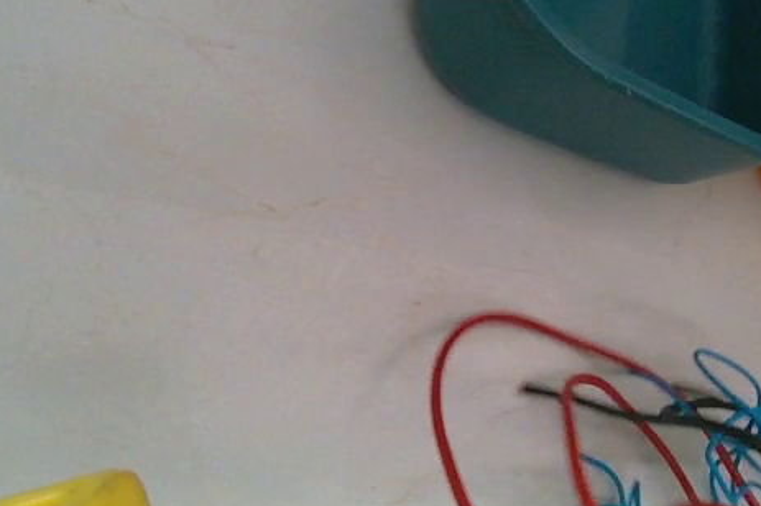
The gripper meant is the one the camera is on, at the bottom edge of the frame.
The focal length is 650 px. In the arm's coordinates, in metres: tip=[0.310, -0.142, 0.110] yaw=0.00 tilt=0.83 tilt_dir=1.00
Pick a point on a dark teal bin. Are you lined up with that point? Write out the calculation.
Dark teal bin: at (666, 23)
Going straight down, the gripper lands at: (293, 461)
Gap right in the image ≈ 0.145 m
Gap up in the image ≈ 0.170 m
Image right, in the arm's axes = (cos(yaw), sin(yaw)) = (cos(0.00), sin(0.00)) = (1.000, 0.000)
Image up, in the arm's axes = (-sin(yaw), cos(yaw)) = (0.000, 1.000)
Move = gap right × image right + gap up × image up = 0.145 × (1.000, 0.000) + 0.170 × (0.000, 1.000) = (0.145, 0.170) m
Goal = tip + move = (0.310, -0.142) + (0.145, 0.170) = (0.455, 0.028) m
Length of the move = √(0.145² + 0.170²) = 0.223 m
Lined up (within 0.02 m)? 0.223 ≥ 0.02, so no
